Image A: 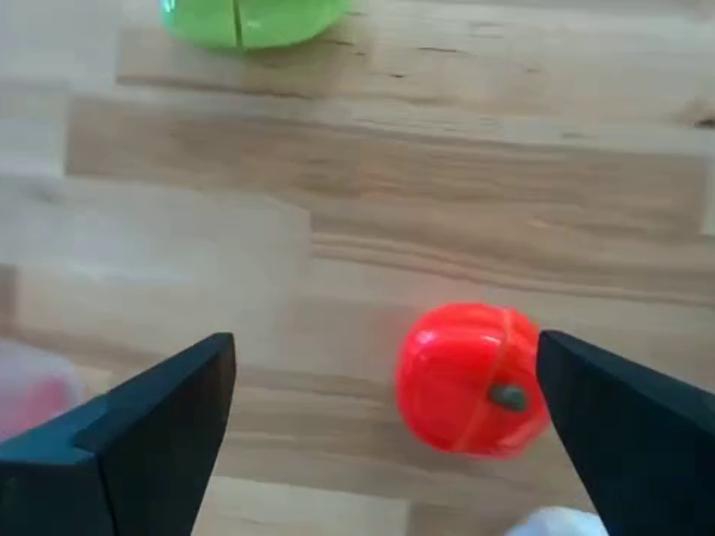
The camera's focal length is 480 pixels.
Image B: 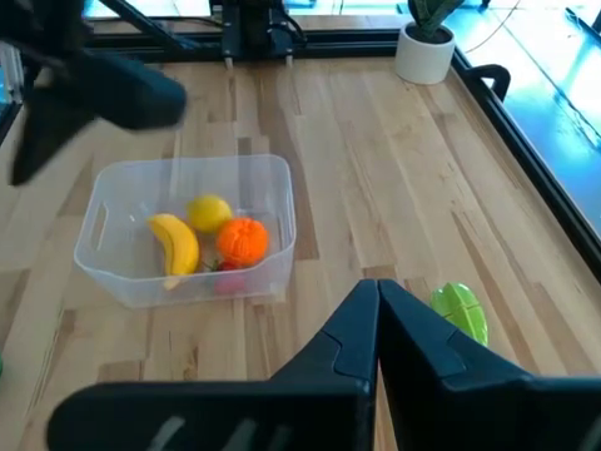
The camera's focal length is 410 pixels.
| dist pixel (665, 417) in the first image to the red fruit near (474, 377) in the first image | 91mm. |
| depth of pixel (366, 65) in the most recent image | 745mm. |
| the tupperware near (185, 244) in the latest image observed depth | 437mm. |
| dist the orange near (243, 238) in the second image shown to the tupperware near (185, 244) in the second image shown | 60mm. |
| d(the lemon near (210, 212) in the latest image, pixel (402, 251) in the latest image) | 224mm. |
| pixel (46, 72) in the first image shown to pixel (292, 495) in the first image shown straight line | 232mm. |
